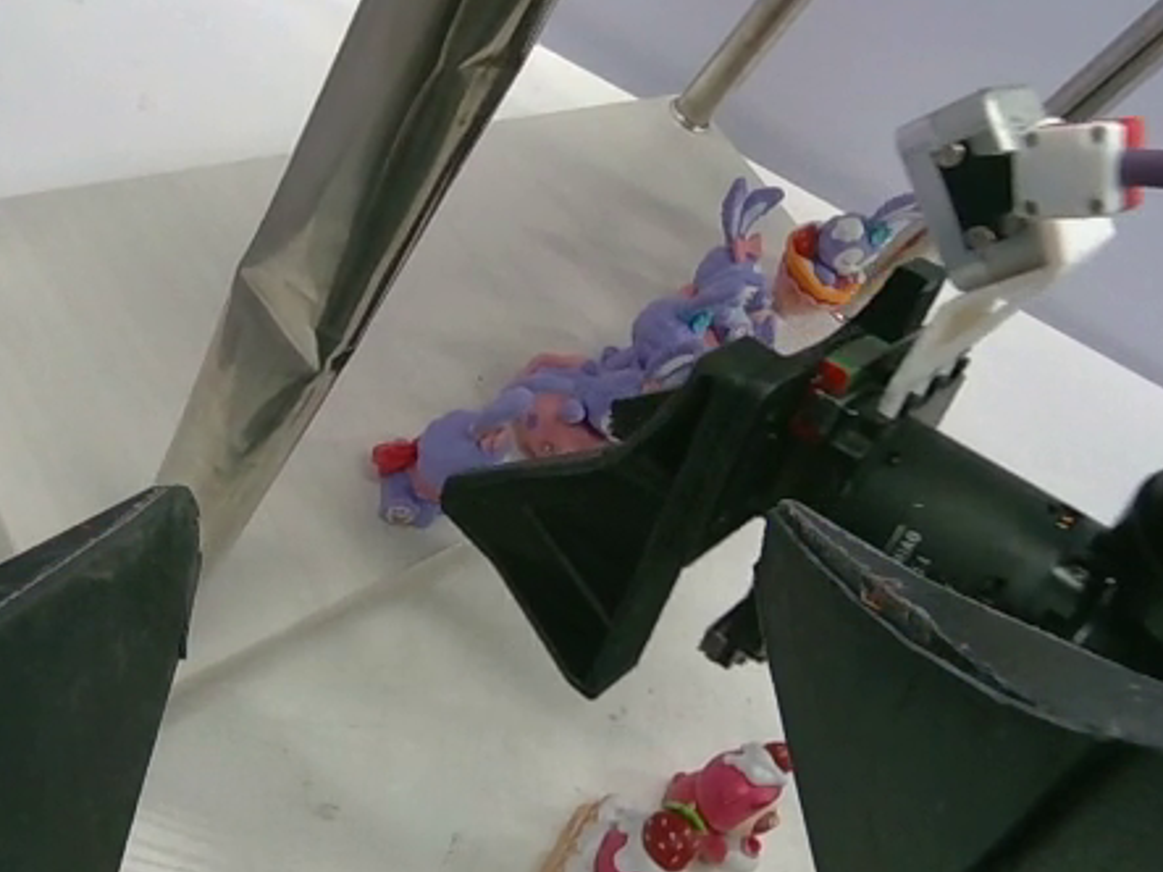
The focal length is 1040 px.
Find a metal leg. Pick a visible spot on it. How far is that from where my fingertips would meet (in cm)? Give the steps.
Where the fingertips would meet: pixel (474, 519), depth ≈ 14.9 cm
Metal leg: pixel (447, 22), depth ≈ 13.9 cm
Ahead = object depth − fingertip depth = 13.9 − 14.9 = -1.0 cm
Right of the fingertips ≈ -0.3 cm
Down from the fingertips ≈ -6.8 cm
Distance = √(ahead² + right² + down²) = √((-1.0)² + (-0.3)² + (-6.8)²) = 6.9 cm
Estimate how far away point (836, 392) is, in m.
0.233
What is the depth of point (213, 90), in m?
0.571
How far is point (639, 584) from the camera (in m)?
0.251
